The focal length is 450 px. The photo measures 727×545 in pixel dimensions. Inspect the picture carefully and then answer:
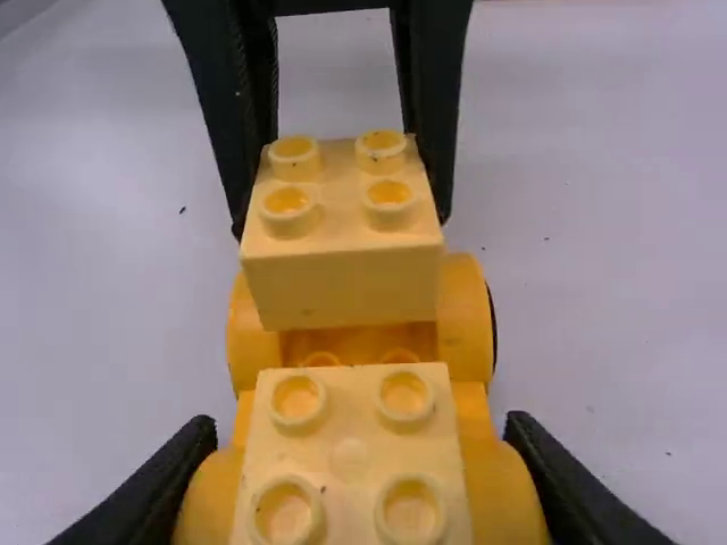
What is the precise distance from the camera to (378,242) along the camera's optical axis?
0.074m

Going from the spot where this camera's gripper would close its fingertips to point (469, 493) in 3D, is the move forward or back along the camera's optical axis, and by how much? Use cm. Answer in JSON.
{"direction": "back", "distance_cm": 2.8}

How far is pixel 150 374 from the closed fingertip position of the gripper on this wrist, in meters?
0.067

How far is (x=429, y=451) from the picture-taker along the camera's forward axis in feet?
0.216

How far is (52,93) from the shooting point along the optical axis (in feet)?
0.827

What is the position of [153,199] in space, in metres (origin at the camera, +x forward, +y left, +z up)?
(0.179, 0.085, 0.032)

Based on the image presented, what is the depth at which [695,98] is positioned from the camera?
205 mm

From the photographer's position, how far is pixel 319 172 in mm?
89

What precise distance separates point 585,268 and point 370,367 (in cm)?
9.5

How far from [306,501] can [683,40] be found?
31.1cm

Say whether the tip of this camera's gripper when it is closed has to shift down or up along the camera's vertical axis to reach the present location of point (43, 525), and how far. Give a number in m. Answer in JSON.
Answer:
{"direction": "down", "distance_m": 0.021}

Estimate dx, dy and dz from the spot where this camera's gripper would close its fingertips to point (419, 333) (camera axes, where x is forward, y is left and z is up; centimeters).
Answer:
(0.1, -1.1, 2.3)

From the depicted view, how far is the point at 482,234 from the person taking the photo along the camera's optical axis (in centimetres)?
15.3

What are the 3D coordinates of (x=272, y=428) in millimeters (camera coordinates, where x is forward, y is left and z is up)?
(70, 15, -24)

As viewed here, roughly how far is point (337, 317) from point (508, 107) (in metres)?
0.169

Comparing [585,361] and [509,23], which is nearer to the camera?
[585,361]

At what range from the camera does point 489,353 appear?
9.5 centimetres

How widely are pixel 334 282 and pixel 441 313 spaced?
0.027 m

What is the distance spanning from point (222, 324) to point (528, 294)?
93 millimetres

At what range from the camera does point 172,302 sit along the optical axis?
141mm

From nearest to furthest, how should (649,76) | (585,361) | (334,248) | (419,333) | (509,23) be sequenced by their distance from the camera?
1. (334,248)
2. (419,333)
3. (585,361)
4. (649,76)
5. (509,23)

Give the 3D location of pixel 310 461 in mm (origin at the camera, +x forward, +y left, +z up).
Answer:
(66, 8, -27)

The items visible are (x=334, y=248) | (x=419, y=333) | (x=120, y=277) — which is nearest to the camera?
(x=334, y=248)

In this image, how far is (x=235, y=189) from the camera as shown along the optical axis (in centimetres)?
8.7

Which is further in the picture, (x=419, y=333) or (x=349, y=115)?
(x=349, y=115)

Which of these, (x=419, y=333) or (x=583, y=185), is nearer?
(x=419, y=333)

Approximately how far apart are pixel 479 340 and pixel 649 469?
0.162 feet
